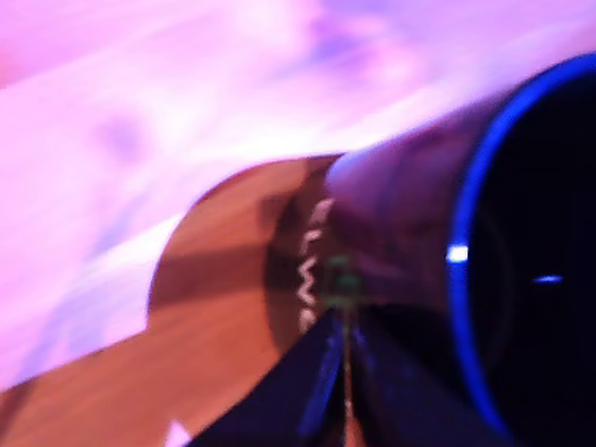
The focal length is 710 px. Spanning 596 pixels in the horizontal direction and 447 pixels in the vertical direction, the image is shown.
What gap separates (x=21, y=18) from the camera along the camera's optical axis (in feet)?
0.600

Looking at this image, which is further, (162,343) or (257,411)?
(162,343)

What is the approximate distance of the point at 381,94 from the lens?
21.6 cm

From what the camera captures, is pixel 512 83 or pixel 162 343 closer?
pixel 162 343

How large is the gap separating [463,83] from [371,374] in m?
0.146

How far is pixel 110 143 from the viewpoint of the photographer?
0.188 m

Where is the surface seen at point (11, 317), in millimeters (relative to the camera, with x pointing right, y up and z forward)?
(-68, -22, 177)

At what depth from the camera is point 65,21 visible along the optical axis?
18.6 centimetres

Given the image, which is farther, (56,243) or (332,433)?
(56,243)

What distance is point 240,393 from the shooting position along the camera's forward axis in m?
0.195

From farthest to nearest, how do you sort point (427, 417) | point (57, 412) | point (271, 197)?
point (271, 197) → point (57, 412) → point (427, 417)

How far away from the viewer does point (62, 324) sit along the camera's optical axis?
0.594ft

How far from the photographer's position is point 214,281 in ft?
0.637

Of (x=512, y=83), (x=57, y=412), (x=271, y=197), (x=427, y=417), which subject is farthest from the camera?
(x=512, y=83)

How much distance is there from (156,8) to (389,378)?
0.435ft

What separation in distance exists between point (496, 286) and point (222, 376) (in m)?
0.079

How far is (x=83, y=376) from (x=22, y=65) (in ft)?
0.259

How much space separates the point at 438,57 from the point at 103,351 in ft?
0.432

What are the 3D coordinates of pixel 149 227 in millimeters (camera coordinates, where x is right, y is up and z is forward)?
(-39, -1, 190)

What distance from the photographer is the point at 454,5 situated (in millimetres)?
227

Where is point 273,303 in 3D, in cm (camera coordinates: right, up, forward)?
(-0.7, -2.2, 19.5)

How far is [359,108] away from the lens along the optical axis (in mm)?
213
